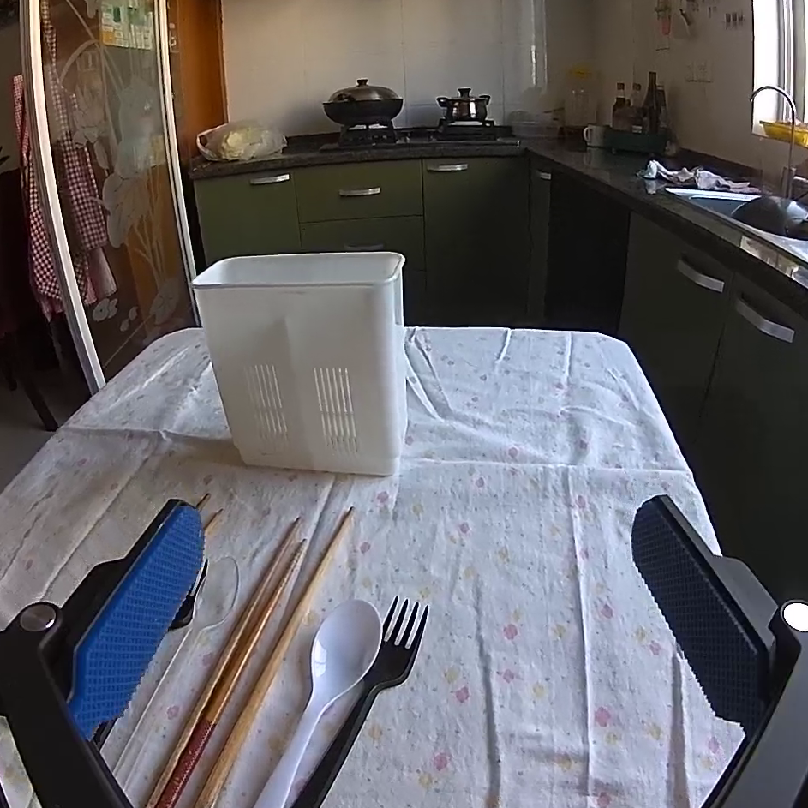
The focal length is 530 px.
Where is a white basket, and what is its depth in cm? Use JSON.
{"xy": [303, 335], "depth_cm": 34.8}
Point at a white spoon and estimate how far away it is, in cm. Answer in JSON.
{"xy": [346, 644], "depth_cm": 26.6}
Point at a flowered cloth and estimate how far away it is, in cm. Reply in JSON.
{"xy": [546, 749], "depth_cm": 20.6}
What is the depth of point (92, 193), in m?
1.208
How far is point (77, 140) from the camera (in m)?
1.097
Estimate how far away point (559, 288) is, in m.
1.656
